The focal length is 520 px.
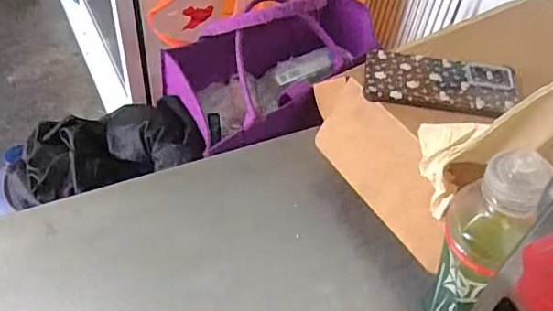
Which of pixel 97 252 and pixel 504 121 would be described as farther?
pixel 97 252

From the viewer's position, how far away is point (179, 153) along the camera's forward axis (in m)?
0.686

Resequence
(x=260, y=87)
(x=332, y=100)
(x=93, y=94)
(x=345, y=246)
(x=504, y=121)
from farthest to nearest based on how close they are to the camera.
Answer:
(x=93, y=94) > (x=260, y=87) > (x=332, y=100) > (x=345, y=246) > (x=504, y=121)

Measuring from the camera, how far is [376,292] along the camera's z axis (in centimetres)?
50.9

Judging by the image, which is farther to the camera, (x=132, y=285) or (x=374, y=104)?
(x=374, y=104)

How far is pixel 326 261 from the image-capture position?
52.7 cm

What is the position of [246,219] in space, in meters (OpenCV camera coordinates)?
(-0.032, 0.067, 0.552)

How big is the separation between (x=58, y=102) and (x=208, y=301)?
143.9cm

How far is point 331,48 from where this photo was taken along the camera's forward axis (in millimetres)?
831

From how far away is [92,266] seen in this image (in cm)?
49.6

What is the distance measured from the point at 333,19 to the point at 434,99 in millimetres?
358

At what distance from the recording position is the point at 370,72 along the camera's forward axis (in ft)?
1.913

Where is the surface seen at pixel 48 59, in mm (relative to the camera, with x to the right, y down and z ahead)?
(-817, -344, 1873)

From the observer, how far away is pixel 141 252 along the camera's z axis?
511 millimetres

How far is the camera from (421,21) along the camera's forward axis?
3.320 ft

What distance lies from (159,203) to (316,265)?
0.580ft

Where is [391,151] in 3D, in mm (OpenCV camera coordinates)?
(118, -4, 534)

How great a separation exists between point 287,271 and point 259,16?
0.312 m

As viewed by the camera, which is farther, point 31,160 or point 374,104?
point 31,160

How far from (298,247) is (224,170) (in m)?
0.123

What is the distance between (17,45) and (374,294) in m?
1.801

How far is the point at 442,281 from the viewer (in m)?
0.414

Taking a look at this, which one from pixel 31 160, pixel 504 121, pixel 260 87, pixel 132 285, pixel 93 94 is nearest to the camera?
pixel 504 121
